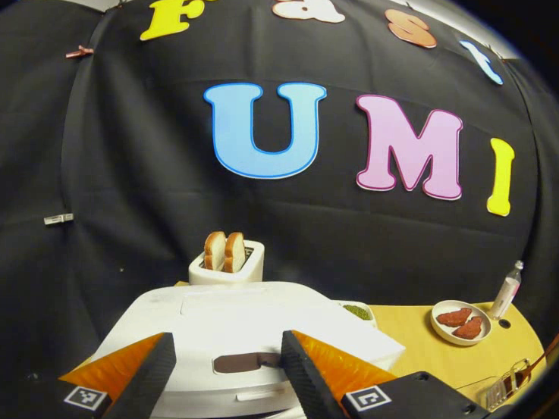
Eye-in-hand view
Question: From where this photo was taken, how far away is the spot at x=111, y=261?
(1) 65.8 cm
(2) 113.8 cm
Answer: 1

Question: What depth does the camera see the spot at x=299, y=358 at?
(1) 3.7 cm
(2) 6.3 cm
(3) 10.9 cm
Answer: 3

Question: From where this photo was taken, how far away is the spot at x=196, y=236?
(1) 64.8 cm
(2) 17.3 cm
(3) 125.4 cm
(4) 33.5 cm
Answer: 1

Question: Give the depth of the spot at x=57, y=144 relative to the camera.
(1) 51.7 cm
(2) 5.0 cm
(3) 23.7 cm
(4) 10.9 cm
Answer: 1

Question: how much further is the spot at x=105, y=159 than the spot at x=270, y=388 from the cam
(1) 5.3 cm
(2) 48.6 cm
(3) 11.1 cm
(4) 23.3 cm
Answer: 2

